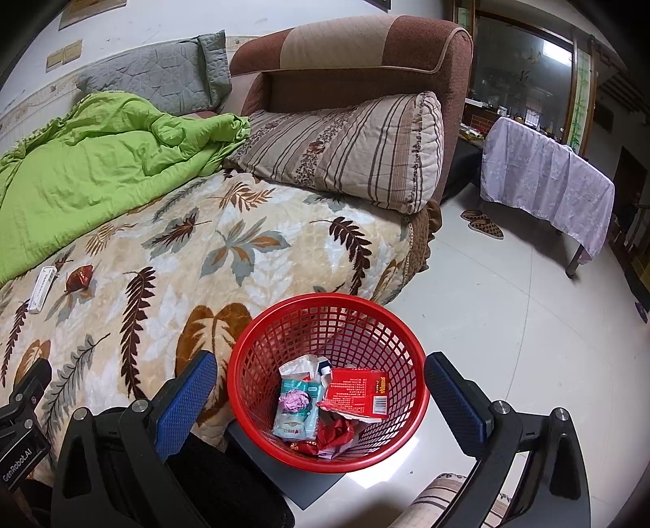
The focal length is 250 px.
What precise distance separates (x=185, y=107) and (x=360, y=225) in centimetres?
88.5

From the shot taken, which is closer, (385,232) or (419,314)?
(385,232)

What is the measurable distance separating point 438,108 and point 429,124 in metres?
0.069

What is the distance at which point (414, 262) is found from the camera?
22.91 inches

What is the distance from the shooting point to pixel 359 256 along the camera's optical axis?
40.9 cm

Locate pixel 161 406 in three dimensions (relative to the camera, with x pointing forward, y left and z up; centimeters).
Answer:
(6.4, 5.4, -4.3)

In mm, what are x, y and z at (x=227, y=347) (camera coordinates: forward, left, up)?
(274, 110, -79)

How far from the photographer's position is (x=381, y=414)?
0.872 feet

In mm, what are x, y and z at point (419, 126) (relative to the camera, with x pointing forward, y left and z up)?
(412, -203, 317)

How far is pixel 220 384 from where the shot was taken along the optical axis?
255 mm

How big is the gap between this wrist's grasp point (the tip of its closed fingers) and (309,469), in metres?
0.125

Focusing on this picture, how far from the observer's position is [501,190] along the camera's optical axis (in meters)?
1.260

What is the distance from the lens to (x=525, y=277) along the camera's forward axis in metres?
1.030

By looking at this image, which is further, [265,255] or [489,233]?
[489,233]

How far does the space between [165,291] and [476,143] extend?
2.469 metres

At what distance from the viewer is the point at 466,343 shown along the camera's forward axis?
77.5 centimetres

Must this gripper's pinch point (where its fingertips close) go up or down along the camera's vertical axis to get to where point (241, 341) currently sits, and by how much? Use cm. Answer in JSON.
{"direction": "down", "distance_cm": 2.9}

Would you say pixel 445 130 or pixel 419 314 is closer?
pixel 445 130

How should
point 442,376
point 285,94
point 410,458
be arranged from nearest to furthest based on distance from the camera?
1. point 442,376
2. point 410,458
3. point 285,94

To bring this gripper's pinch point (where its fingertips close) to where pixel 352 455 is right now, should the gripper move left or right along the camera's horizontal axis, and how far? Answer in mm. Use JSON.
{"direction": "right", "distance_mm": 32}

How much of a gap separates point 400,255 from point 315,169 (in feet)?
0.890

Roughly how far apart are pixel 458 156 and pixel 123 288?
182.0 centimetres

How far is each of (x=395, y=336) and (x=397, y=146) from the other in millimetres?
371

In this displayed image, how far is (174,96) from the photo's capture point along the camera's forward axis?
64.0 cm

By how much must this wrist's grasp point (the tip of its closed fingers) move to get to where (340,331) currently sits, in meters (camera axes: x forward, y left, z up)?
(0.212, -0.026, -0.034)

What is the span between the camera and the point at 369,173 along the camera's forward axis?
0.456 metres

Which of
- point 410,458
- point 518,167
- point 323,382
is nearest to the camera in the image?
point 323,382
